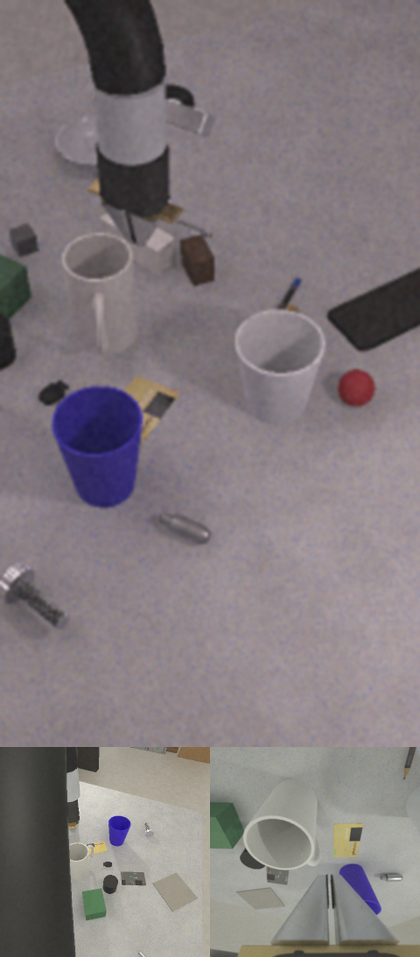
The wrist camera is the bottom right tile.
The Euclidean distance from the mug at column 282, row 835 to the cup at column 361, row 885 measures 17.5 centimetres.
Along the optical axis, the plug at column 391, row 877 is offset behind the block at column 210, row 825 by 12.0 centimetres.
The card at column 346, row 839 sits 28.1 centimetres from the camera.
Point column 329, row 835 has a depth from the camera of 27.6 centimetres.
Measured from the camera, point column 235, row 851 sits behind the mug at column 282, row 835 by 9.5 centimetres.
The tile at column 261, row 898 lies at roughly 44.3 centimetres from the camera.
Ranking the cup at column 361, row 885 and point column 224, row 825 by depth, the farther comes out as the cup at column 361, row 885.
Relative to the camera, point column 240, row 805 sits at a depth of 24.4 centimetres.
